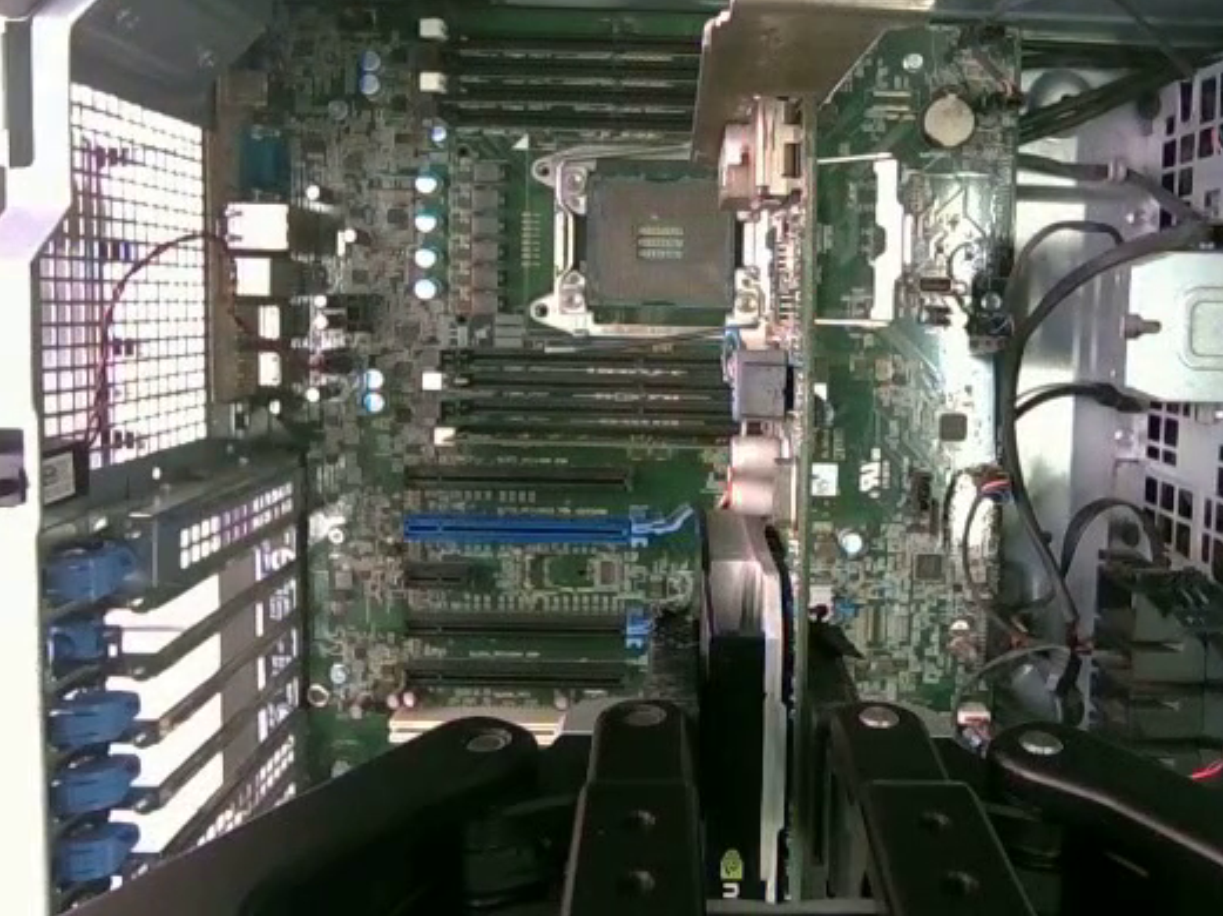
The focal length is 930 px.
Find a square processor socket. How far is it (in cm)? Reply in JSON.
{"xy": [660, 236], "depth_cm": 36.8}
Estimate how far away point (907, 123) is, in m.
0.37
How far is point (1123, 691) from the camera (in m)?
0.32
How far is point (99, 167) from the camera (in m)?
0.26
